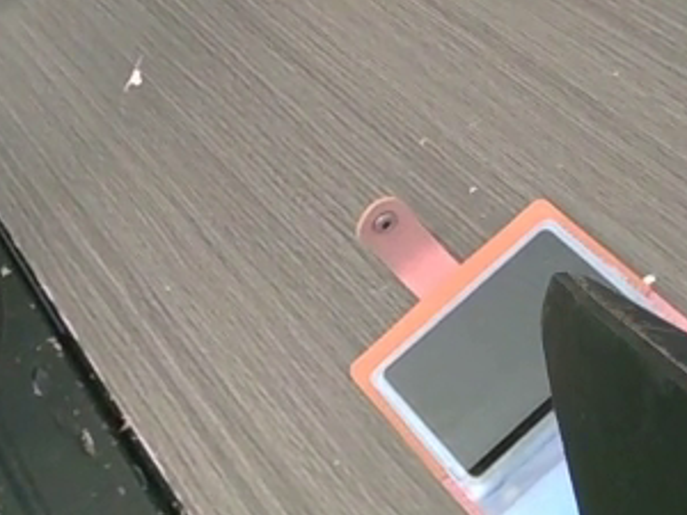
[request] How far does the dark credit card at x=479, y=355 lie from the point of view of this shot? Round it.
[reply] The distance from the camera to the dark credit card at x=479, y=355 is 37 centimeters.
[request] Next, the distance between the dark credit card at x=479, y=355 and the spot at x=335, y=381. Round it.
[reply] A string stretched from the dark credit card at x=479, y=355 to the spot at x=335, y=381 would measure 6 centimeters.
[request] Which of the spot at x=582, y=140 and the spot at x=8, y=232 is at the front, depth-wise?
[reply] In the depth comparison of the spot at x=582, y=140 and the spot at x=8, y=232, the closer one is the spot at x=582, y=140.
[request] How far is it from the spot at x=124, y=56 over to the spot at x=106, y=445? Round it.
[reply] The direct distance between the spot at x=124, y=56 and the spot at x=106, y=445 works out to 21 centimeters.
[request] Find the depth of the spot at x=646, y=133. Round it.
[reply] In this image, the depth of the spot at x=646, y=133 is roughly 40 centimeters.
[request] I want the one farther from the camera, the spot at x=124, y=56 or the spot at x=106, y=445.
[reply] Between the spot at x=124, y=56 and the spot at x=106, y=445, the object deeper in the scene is the spot at x=124, y=56.
